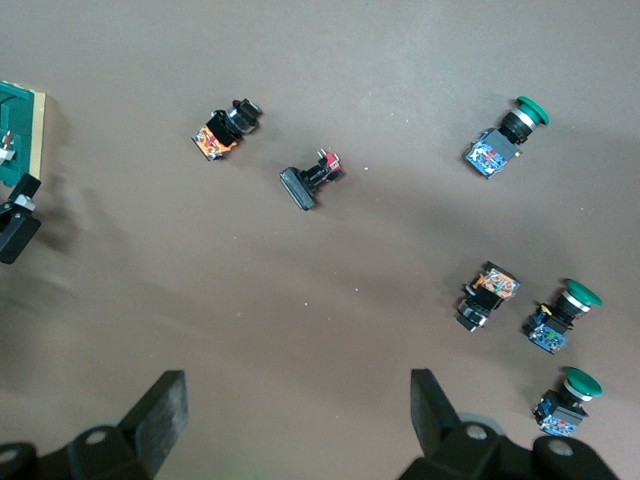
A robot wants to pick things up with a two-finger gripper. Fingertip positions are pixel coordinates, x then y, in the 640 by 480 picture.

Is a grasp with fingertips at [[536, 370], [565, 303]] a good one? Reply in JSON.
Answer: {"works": false, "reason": "finger_hits_object"}

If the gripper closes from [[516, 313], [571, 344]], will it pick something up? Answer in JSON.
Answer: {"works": true}

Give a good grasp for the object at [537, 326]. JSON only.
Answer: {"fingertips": [[530, 297], [576, 323]]}

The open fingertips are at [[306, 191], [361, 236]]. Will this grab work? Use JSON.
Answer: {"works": false, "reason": "finger_hits_object"}

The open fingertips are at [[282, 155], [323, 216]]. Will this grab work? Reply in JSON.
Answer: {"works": true}

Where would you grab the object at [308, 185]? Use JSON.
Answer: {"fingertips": [[293, 145], [333, 215]]}

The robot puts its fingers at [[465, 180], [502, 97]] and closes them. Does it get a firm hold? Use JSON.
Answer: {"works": true}

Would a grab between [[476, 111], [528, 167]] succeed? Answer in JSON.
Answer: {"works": true}

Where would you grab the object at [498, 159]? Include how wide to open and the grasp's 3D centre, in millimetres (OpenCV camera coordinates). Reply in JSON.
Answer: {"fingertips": [[481, 119], [524, 158]], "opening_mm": 59, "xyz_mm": [183, -104, 391]}

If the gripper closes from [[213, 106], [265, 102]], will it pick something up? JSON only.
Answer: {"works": true}

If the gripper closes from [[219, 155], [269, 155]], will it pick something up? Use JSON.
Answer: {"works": false, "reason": "finger_hits_object"}

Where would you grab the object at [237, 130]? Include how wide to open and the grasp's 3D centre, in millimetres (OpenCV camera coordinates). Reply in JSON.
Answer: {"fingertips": [[214, 106], [247, 148]], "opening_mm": 59, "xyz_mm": [-104, -129, 438]}

